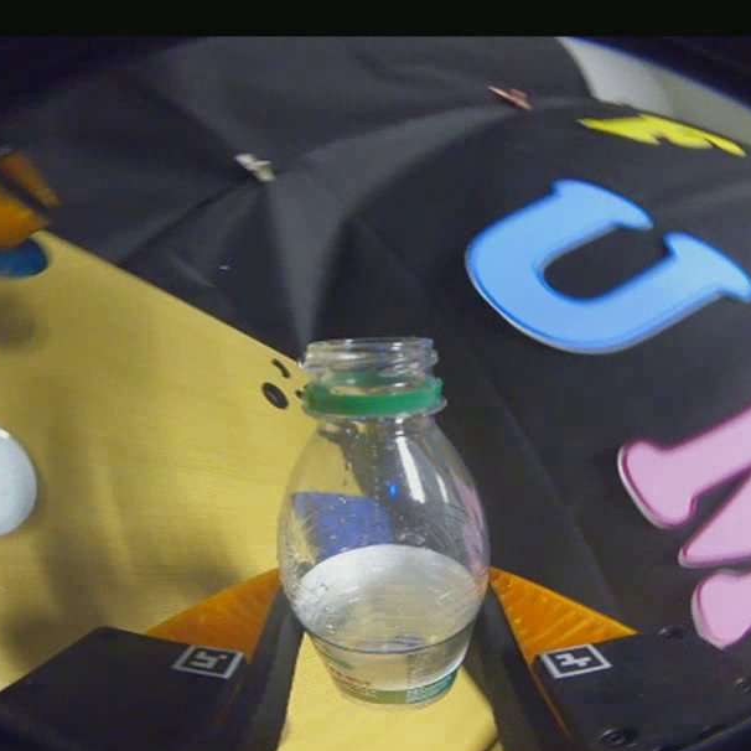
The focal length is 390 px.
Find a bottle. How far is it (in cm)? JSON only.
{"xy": [382, 544], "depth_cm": 9.2}
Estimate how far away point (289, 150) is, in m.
0.421
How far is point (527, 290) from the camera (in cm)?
44.3
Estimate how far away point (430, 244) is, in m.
0.445
